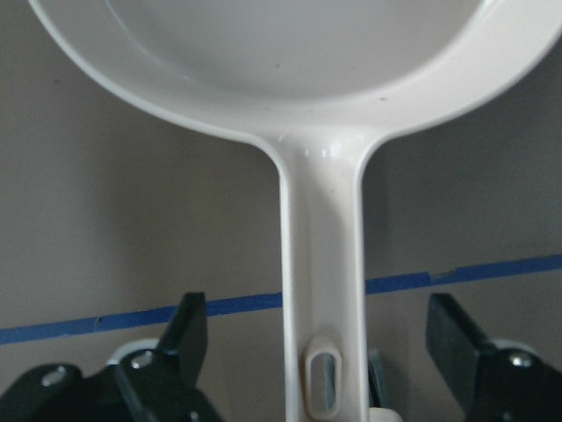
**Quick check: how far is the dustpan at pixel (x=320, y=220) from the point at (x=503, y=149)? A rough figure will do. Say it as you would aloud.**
fourteen centimetres

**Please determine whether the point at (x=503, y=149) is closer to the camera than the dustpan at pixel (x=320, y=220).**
no

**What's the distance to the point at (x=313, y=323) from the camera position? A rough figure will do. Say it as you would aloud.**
fifteen centimetres

